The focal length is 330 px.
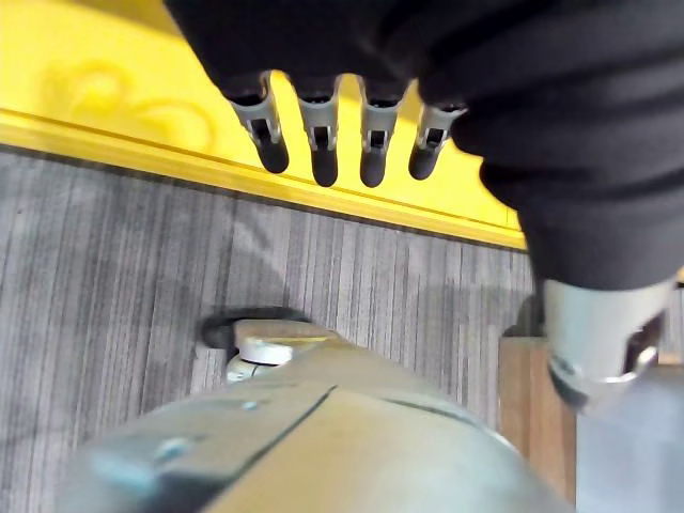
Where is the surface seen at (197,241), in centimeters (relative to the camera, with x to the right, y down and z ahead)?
(-25.4, -5.8, 56.0)

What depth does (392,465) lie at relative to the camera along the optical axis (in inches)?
5.23

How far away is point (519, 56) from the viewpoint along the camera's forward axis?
0.06 metres

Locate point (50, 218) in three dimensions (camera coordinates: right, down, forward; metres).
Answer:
(-0.429, -0.082, 0.482)

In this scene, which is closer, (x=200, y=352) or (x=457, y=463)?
(x=457, y=463)

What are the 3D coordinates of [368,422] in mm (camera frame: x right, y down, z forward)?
(8, 66, 151)

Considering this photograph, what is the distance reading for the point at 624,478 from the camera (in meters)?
0.52

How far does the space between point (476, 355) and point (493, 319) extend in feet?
0.34

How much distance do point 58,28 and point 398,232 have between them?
589mm

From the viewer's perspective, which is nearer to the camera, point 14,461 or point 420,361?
point 14,461

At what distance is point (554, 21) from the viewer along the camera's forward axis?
5.3cm

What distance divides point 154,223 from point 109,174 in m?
0.10

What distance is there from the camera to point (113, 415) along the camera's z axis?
483 mm

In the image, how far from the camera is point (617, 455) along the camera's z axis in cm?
53.6

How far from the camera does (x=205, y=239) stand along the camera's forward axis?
0.57 metres

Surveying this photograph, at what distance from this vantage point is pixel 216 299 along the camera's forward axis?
0.56 m

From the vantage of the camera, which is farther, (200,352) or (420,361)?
(420,361)

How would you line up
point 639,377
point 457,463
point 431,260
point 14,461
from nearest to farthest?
1. point 457,463
2. point 14,461
3. point 639,377
4. point 431,260

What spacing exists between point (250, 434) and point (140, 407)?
0.47 meters

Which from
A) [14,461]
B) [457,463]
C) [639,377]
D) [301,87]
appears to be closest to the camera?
[301,87]

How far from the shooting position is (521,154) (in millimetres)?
75

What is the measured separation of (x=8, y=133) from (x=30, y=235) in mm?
213

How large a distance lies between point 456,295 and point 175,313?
1.901 feet
